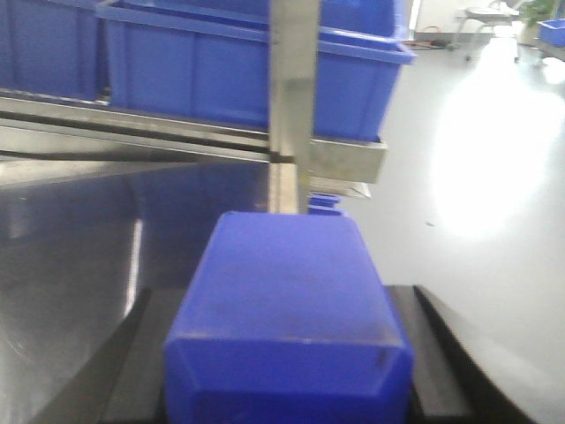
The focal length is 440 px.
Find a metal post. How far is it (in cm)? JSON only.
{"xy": [295, 18], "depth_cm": 58.1}
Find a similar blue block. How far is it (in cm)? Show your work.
Position in the image: (287, 335)
Edge pixels: (176, 318), (397, 318)
Size in pixels = 397 - 176 = 221 px
Physical size ~ 3.9 cm
Distance = focal length * physical size / size in pixels = 440 * 3.9 / 221 = 7.8 cm
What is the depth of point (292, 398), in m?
0.067
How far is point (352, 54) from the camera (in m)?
0.665
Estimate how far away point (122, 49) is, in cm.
67.6
